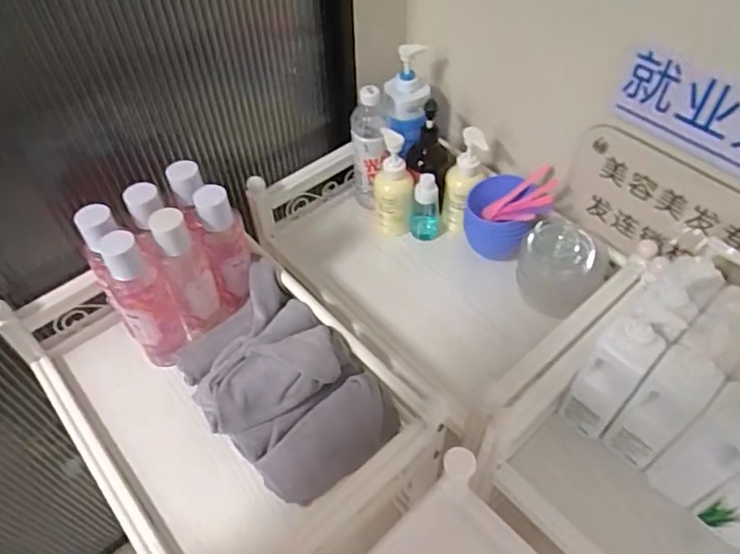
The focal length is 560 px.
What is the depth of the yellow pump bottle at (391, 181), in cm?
88.1
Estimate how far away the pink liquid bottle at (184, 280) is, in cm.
74.7
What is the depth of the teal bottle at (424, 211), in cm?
89.3
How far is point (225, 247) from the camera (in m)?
0.742
